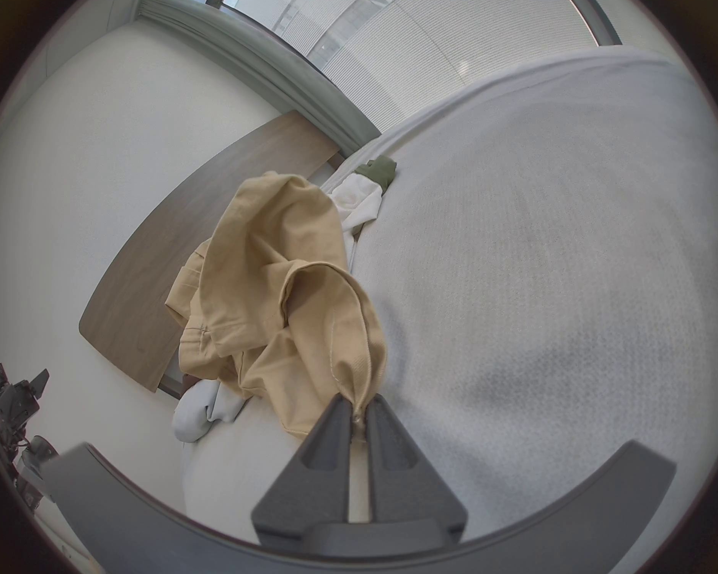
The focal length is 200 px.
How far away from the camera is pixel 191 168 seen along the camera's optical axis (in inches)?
24.59

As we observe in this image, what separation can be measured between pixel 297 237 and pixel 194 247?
71.0 centimetres

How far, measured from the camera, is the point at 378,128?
3.162 feet

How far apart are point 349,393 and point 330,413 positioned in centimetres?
1.1

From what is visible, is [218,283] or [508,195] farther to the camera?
[218,283]

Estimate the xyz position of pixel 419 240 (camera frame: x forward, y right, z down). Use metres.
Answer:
(0.138, 0.044, -0.034)

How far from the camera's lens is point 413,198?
0.184 metres

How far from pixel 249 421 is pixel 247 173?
0.952 m

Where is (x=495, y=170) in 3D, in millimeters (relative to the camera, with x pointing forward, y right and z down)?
(121, 105, -90)

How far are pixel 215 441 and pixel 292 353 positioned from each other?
195mm

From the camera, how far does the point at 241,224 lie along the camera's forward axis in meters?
0.138

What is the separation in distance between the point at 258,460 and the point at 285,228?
0.630 ft

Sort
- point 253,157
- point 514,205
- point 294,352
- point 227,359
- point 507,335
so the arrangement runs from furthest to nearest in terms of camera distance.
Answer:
point 253,157 > point 227,359 > point 294,352 > point 514,205 > point 507,335

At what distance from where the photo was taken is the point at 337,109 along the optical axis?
2.770 ft

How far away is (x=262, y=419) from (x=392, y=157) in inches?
17.76

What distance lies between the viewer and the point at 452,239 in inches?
4.53

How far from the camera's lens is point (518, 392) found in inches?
1.97

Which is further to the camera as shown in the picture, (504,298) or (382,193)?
(382,193)

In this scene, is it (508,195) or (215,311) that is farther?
(215,311)

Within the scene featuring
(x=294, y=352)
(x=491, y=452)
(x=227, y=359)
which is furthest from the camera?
(x=227, y=359)

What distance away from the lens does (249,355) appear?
0.138 meters

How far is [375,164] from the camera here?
0.853 feet

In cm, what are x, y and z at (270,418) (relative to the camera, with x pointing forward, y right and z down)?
(13.2, -7.1, 10.5)
